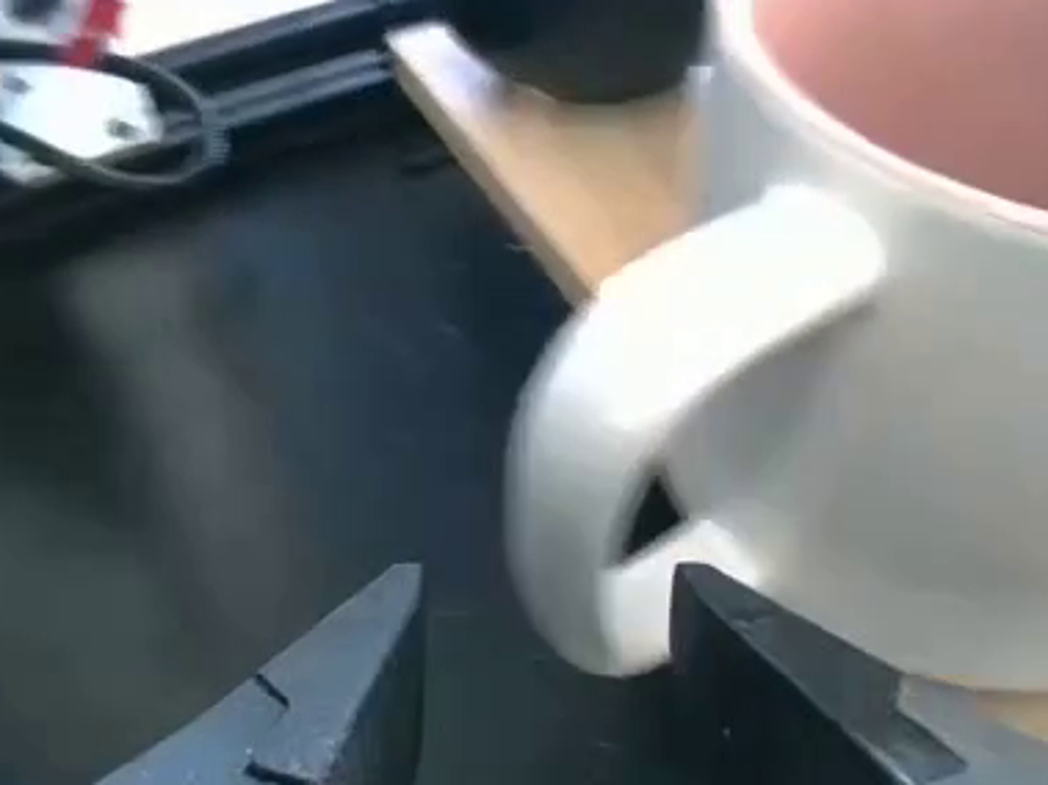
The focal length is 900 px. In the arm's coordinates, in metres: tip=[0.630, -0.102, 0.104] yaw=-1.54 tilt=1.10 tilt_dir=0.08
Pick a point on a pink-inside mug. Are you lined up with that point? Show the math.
Pink-inside mug: at (1043, 382)
Spot straight below the gripper: (575, 618)
Offset right in the image ≈ 0.047 m
Offset up in the image ≈ 0.005 m
Image right, in the arm's axes = (cos(yaw), sin(yaw)) = (cos(-1.54), sin(-1.54)) = (0.031, -1.000)
Image up, in the arm's axes = (-sin(yaw), cos(yaw)) = (1.000, 0.031)
Move = offset right · image right + offset up · image up = 0.047 · (0.031, -1.000) + 0.005 · (1.000, 0.031) = (0.006, -0.047) m
Target = tip + move = (0.630, -0.102) + (0.006, -0.047) = (0.636, -0.149) m
Distance to move = √(0.006² + (-0.047)²) = 0.047 m
Lined up (within 0.02 m)? 0.047 ≥ 0.02, so no
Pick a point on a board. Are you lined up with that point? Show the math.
Board: at (546, 161)
Spot straight below the gripper: (575, 618)
Offset right in the image ≈ 0.002 m
Offset up in the image ≈ 0.164 m
Image right, in the arm's axes = (cos(yaw), sin(yaw)) = (cos(-1.54), sin(-1.54)) = (0.031, -1.000)
Image up, in the arm's axes = (-sin(yaw), cos(yaw)) = (1.000, 0.031)
Move = offset right · image right + offset up · image up = 0.002 · (0.031, -1.000) + 0.164 · (1.000, 0.031) = (0.164, 0.003) m
Target = tip + move = (0.630, -0.102) + (0.164, 0.003) = (0.794, -0.099) m
Distance to move = √(0.164² + 0.003²) = 0.164 m
Lined up (within 0.02 m)? 0.164 ≥ 0.02, so no
